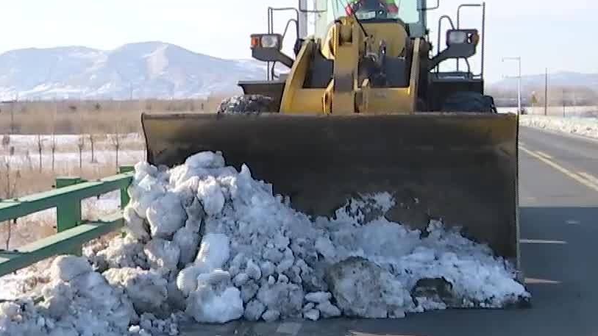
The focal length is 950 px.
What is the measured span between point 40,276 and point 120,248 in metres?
0.82

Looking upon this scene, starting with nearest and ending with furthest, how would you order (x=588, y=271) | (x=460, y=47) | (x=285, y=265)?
(x=285, y=265) < (x=588, y=271) < (x=460, y=47)

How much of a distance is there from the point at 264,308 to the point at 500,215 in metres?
2.32

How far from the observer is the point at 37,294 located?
20.9 feet

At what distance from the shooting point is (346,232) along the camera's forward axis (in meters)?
8.37

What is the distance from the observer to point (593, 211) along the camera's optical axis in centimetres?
1443

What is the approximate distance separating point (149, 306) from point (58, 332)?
1.28 metres

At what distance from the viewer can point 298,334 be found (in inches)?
263

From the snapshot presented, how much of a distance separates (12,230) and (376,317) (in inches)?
262

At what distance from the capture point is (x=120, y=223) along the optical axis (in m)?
8.38

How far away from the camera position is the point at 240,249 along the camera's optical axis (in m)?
7.43

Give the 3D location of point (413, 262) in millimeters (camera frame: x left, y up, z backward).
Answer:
(-945, -786, -7976)

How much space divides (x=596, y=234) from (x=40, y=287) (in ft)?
24.5

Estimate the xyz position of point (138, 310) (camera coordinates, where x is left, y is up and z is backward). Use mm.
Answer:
(1178, -1043, -6945)

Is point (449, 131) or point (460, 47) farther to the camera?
point (460, 47)

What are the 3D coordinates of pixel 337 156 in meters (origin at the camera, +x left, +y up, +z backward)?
(-0.34, 0.11, -8.50)

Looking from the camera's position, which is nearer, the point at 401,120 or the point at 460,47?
the point at 401,120

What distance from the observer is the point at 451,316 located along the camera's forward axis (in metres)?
7.29

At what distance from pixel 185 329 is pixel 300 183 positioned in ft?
7.20

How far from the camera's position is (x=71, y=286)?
6.40 metres

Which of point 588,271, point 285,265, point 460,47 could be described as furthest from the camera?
point 460,47

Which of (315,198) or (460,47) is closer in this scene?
(315,198)

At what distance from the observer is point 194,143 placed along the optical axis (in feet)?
28.3
